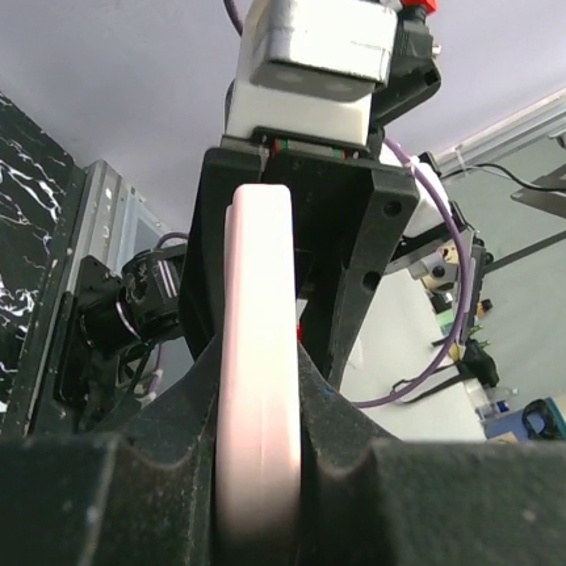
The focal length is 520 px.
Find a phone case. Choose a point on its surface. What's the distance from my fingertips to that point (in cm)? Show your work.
Where the fingertips would meet: pixel (258, 344), depth ≈ 14.9 cm
Phone case: pixel (259, 397), depth ≈ 7.8 cm
Ahead = object depth − fingertip depth = 7.8 − 14.9 = -7.1 cm
Right of the fingertips ≈ 0.1 cm
Down from the fingertips ≈ -0.1 cm
Distance = √(ahead² + right² + down²) = √((-7.1)² + 0.1² + (-0.1)²) = 7.1 cm
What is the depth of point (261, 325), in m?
0.086
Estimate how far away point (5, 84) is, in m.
0.620
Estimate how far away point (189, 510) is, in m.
0.066
